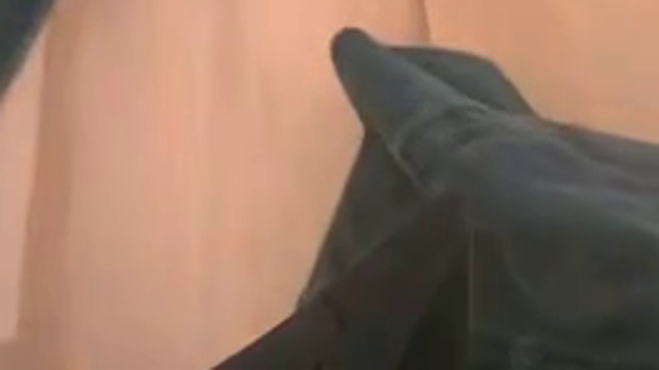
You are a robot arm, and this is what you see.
### Kindly provide the distance between the point at (x=86, y=202) and the point at (x=554, y=343). Use inches.
6.5

### Kindly provide the distance between the point at (x=406, y=197) and the point at (x=655, y=162). Use inches.
2.8

### Kindly provide the distance between the point at (x=139, y=61) and the point at (x=396, y=280). Use inches.
9.6

### I need to know which of the point at (x=655, y=162) and the point at (x=567, y=200) is farther from the camera.
point at (x=655, y=162)

### Give the depth of the point at (x=554, y=343) relative to the camera. Use inches.
7.6

